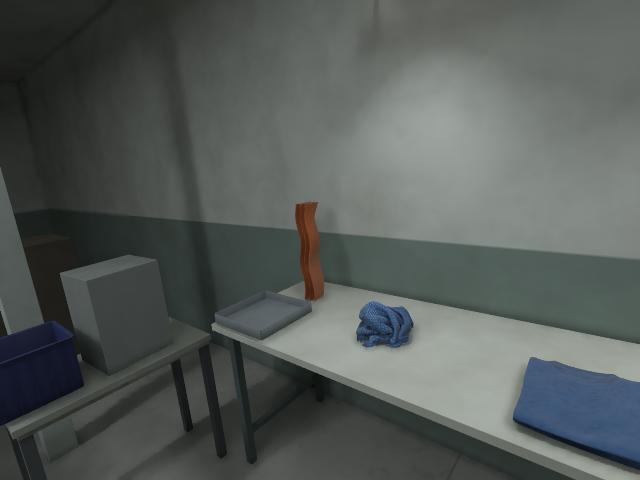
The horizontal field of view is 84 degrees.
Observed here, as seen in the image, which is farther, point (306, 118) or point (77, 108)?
point (77, 108)

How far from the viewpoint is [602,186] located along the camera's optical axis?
1215 millimetres

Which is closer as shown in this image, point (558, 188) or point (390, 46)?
point (558, 188)

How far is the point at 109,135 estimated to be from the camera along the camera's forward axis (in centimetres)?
353.3

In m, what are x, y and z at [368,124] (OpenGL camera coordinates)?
(0.233, 0.556, -1.717)

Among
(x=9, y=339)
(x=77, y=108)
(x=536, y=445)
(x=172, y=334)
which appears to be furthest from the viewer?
(x=77, y=108)

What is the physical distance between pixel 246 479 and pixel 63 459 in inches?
43.09

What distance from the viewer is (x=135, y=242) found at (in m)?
3.722

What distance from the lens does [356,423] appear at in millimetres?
2078

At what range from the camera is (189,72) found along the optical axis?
2500 mm

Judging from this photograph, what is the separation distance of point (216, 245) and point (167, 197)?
0.727 metres

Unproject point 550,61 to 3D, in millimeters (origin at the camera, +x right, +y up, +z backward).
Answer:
(792, 613, -1226)

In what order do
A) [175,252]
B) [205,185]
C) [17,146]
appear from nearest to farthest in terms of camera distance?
[205,185] < [175,252] < [17,146]

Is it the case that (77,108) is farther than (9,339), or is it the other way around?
(77,108)

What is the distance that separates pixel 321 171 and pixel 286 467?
1.554 meters

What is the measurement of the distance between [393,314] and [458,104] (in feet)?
2.896

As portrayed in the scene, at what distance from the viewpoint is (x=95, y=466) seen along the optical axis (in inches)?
75.99

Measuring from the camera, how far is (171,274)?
11.065ft

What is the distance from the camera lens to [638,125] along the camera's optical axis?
1.125m

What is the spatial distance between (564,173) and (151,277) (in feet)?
5.611

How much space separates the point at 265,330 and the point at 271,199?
1004 mm

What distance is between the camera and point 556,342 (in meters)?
1.294

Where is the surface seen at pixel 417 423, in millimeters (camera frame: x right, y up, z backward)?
(530, -998, -1941)
